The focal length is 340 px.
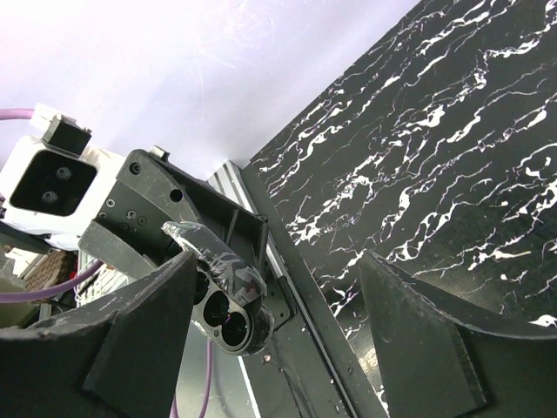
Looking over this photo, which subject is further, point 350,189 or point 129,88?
point 129,88

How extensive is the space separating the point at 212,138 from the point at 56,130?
528 mm

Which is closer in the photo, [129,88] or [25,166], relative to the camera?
[25,166]

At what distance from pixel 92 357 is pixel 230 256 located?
10.6 centimetres

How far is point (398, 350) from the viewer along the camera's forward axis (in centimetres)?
10.2

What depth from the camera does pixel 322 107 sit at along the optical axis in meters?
0.670

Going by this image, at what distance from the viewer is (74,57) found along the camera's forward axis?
543mm

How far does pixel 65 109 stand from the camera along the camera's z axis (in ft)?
1.939

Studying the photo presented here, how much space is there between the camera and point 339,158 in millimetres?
588

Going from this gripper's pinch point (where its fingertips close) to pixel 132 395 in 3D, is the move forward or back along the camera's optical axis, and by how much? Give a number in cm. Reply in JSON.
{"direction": "back", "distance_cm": 6.6}

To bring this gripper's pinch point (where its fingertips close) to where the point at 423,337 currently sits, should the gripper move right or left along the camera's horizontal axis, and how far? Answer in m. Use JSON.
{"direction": "right", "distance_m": 0.037}

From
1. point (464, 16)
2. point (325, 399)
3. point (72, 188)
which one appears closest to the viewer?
point (72, 188)

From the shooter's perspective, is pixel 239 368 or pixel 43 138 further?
pixel 239 368

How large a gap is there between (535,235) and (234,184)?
1.738ft

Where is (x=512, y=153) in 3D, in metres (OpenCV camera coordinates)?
(0.290, -0.074, 0.424)

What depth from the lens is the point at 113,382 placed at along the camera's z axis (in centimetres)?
7.4

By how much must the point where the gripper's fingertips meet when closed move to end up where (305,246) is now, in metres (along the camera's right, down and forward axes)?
(0.039, 0.035, 0.404)

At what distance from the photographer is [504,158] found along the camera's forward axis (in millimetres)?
428

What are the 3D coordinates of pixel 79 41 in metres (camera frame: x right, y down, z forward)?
(-0.318, -0.269, 0.529)

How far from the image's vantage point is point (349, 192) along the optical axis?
54.6 cm

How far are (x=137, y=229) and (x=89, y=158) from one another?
59 mm

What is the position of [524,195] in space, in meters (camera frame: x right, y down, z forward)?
(0.285, -0.020, 0.397)

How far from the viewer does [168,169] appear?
218 mm

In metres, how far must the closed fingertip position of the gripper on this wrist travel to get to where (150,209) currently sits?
0.116

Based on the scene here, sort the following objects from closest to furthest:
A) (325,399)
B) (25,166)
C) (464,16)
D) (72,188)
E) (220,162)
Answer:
1. (25,166)
2. (72,188)
3. (325,399)
4. (464,16)
5. (220,162)

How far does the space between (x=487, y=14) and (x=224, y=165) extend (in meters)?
0.560

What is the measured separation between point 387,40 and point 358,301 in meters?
0.492
